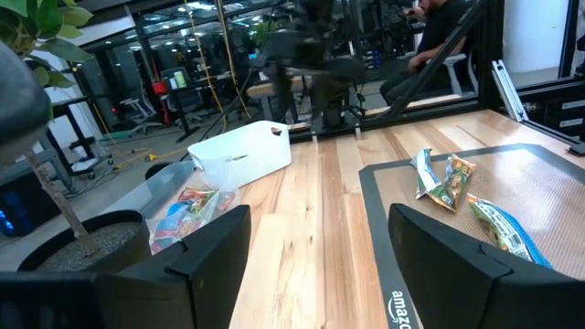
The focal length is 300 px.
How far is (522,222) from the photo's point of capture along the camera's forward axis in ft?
1.086

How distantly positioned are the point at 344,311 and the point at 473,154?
0.375 m

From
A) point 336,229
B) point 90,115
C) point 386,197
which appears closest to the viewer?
point 336,229

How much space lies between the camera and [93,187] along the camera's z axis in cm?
342.8

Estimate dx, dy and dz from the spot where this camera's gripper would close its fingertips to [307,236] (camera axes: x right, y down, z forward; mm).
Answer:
(7, 72, 286)

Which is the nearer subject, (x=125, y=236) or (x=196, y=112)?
(x=125, y=236)

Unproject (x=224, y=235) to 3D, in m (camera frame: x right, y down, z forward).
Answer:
(-0.019, 0.018, 0.079)

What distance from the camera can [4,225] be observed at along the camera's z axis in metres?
2.621

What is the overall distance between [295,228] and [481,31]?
0.576 meters

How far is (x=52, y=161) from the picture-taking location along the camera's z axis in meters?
3.427

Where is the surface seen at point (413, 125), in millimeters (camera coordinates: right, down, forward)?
(276, -98, 687)

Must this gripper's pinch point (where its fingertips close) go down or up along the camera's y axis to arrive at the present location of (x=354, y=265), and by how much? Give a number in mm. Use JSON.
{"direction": "down", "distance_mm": 90}

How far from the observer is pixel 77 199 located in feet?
10.510

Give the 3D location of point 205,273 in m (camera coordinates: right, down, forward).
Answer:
(-0.020, 0.023, 0.065)

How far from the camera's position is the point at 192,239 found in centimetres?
7.5

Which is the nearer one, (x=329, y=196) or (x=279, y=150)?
(x=329, y=196)

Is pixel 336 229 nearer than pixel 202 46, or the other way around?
pixel 336 229

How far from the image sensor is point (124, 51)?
425.3 cm

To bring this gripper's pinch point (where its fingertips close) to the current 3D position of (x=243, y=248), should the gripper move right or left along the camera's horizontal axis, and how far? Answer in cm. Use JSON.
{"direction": "left", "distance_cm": 2.6}

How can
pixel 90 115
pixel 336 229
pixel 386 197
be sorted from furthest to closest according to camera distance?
pixel 90 115 > pixel 386 197 > pixel 336 229

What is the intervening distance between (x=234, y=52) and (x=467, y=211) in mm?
4110

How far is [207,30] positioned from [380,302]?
4.475 m

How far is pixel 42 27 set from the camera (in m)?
0.271

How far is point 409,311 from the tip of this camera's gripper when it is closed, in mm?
209

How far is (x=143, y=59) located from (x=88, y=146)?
145.0cm

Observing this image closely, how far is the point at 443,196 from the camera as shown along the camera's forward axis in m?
0.385

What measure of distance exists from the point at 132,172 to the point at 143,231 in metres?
3.762
